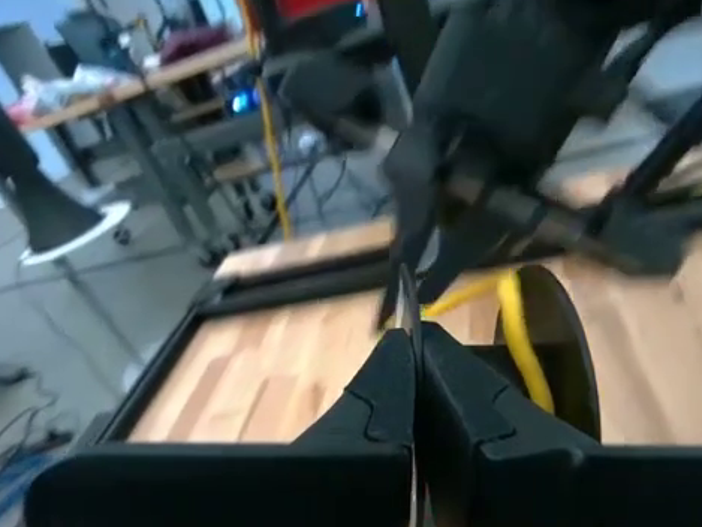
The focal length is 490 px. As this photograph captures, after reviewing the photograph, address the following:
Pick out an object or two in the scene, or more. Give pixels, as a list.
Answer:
- black spool (553, 361)

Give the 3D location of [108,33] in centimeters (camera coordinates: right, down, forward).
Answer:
(-183.0, -173.8, 371.4)

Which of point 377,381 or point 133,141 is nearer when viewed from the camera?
point 377,381

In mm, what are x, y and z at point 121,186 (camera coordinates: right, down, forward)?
(-1519, -513, 3270)

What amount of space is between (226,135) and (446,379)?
2.351 meters

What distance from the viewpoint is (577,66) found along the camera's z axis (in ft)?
0.491

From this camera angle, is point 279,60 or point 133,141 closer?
point 279,60

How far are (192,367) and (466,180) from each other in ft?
1.538

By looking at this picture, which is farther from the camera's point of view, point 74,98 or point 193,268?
point 193,268

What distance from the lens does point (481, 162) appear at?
7.95 inches

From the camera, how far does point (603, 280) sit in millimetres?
456

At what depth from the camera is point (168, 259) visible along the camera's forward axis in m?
3.057

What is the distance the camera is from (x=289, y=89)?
218 millimetres

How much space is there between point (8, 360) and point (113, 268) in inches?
33.23

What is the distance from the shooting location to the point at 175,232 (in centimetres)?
343.6

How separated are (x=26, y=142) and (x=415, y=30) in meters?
1.625

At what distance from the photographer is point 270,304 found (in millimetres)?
624

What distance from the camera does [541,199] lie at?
0.662 ft
